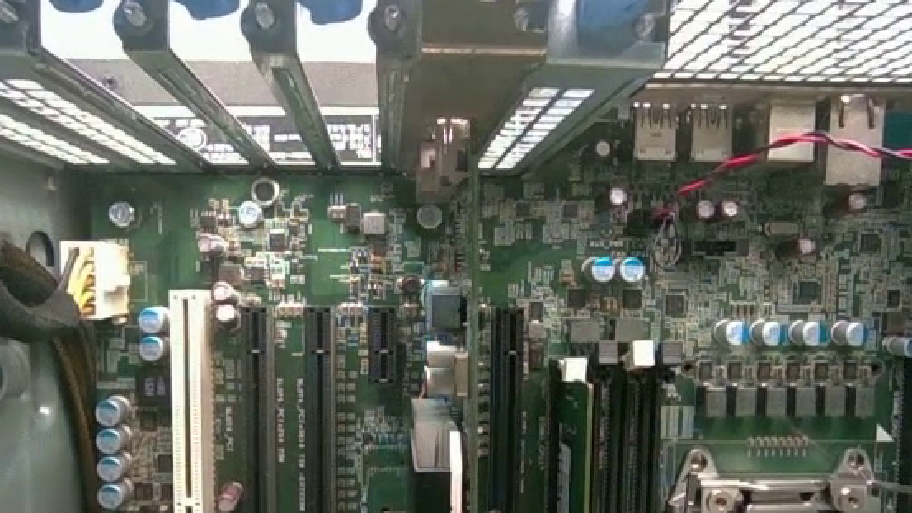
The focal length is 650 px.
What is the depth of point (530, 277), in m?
0.22
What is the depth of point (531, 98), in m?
0.12
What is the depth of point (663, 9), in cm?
10.4
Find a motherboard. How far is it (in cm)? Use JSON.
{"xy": [668, 388], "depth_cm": 22.0}
